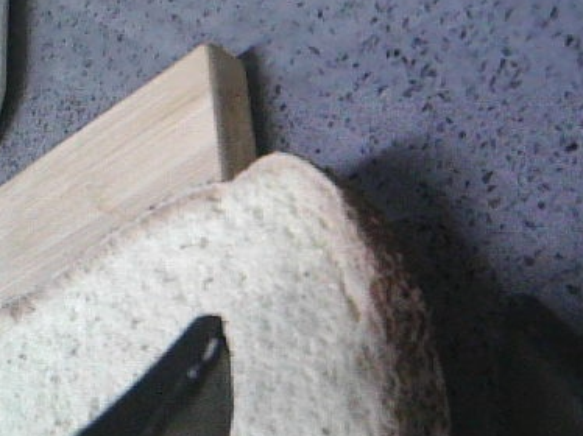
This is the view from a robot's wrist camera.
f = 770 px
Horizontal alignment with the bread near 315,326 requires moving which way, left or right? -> Left
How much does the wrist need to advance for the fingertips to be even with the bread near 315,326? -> 3.2 centimeters
